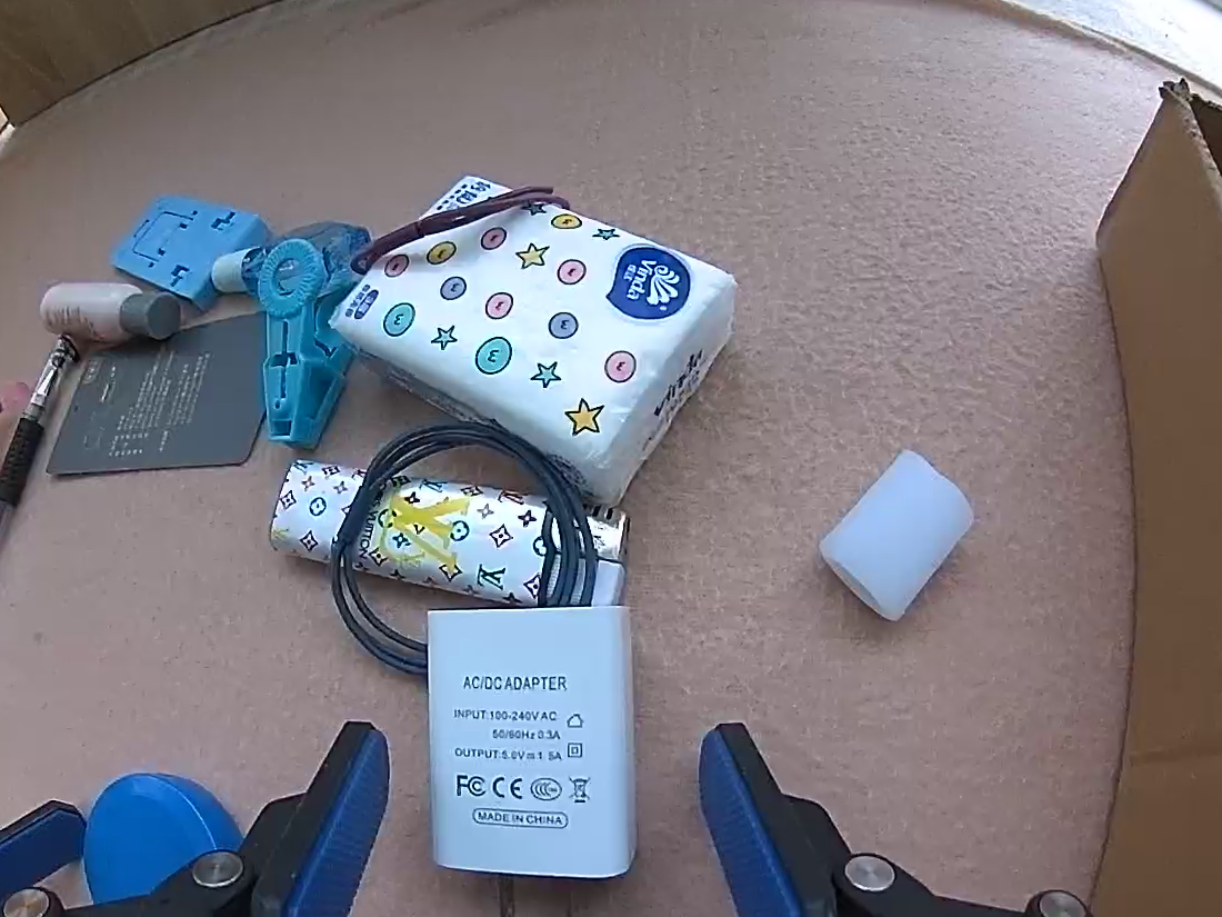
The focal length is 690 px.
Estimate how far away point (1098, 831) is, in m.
0.103
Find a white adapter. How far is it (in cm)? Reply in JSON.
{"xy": [528, 689], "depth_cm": 11.2}
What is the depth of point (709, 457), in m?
0.145
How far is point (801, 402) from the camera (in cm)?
14.4
